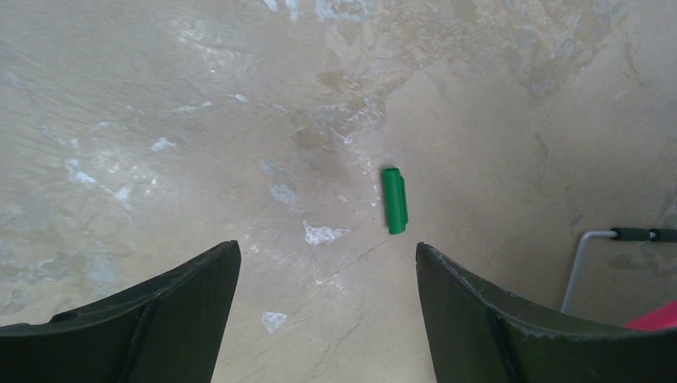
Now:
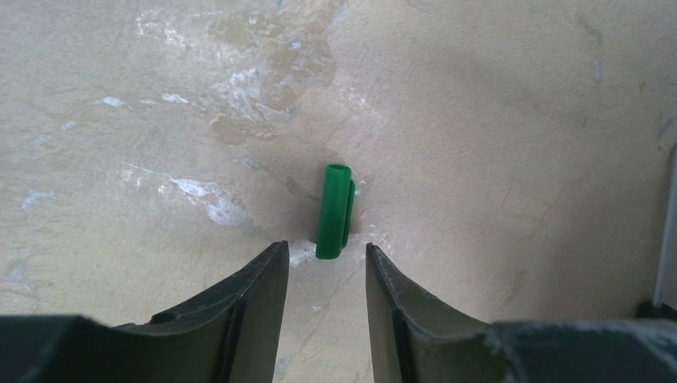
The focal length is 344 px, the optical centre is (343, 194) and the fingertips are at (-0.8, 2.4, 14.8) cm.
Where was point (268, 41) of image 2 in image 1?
[350, 91]
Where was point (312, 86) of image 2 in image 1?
[367, 127]
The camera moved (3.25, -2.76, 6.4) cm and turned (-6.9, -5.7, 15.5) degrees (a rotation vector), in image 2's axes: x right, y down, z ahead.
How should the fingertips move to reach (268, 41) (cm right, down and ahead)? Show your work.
In image 1: (350, 91)
Lens distortion: small
With the camera's turn undone = (350, 91) rotated by (6.9, 5.7, -15.5) degrees = (350, 41)
Disparity in x = 350 - 268 = 82 px
Pixels from centre = 350 - 343 = 7 px
Depth = (focal length * move right - pixels from centre * move ahead) / disparity = (344 * 3.25 - 7 * 6.4) / 82 = (1118 - 44.8) / 82 = 1073.2 / 82 = 13.1 cm
Right of the camera = (x - centre x) * depth / focal length = (268 - 343) * 13.1 / 344 = -2.9 cm
Down from the camera = (y - centre y) * depth / focal length = (41 - 194) * 13.1 / 344 = -5.8 cm
From the fingertips = (right, down, depth) - fingertips = (-2.9, -5.8, 13.1) - (-0.8, 2.4, 14.8) = (-2.1, -8.2, -1.7) cm
Between the fingers? no
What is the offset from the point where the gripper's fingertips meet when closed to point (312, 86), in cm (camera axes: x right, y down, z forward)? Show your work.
In image 1: (367, 127)
Lens distortion: small
With the camera's turn undone = (367, 127) rotated by (6.9, 5.7, -15.5) degrees = (377, 73)
Disparity in x = 377 - 312 = 65 px
Pixels from centre = 377 - 343 = 34 px
Depth = (focal length * move right - pixels from centre * move ahead) / disparity = (344 * 3.25 - 34 * 6.4) / 65 = (1118 - 217.6) / 65 = 900.4 / 65 = 13.9 cm
Right of the camera = (x - centre x) * depth / focal length = (312 - 343) * 13.9 / 344 = -1.3 cm
Down from the camera = (y - centre y) * depth / focal length = (86 - 194) * 13.9 / 344 = -4.4 cm
From the fingertips = (right, down, depth) - fingertips = (-1.3, -4.4, 13.9) - (-0.8, 2.4, 14.8) = (-0.5, -6.8, -0.9) cm
Between the fingers? no
